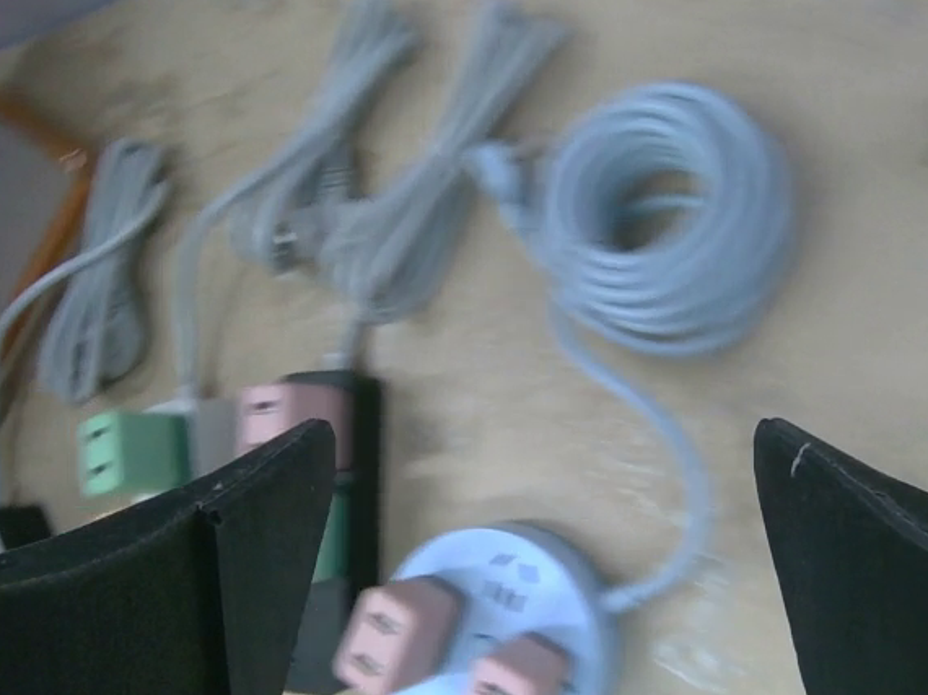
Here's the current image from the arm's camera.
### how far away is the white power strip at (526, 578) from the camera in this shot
31 cm.

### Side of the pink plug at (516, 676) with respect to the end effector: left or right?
Left.

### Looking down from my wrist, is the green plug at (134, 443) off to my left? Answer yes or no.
Yes.

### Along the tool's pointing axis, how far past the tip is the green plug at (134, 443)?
11 cm.

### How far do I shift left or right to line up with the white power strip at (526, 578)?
Left 1 cm.

